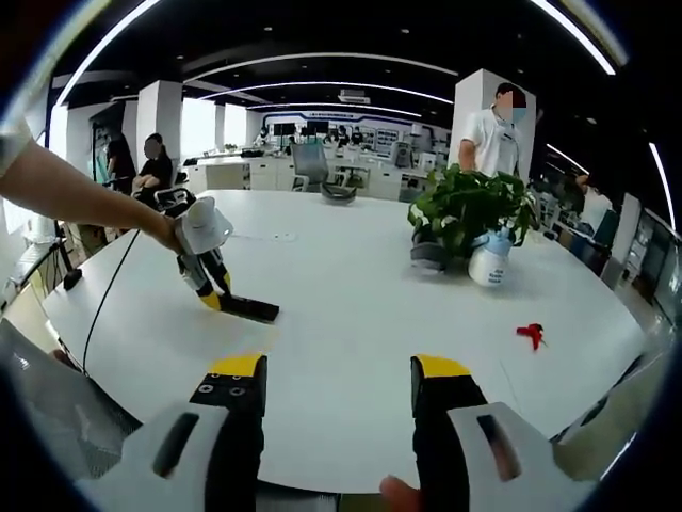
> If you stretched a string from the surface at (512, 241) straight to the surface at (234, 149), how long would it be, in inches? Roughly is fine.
Approximately 187 inches.
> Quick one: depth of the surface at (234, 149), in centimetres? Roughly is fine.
384 centimetres, roughly.
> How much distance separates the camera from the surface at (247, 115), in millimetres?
That's 4361 millimetres.
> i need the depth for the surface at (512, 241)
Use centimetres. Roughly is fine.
Roughly 44 centimetres from the viewpoint.
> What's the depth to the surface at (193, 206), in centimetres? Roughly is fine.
Close to 25 centimetres.
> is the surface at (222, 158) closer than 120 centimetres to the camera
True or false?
false
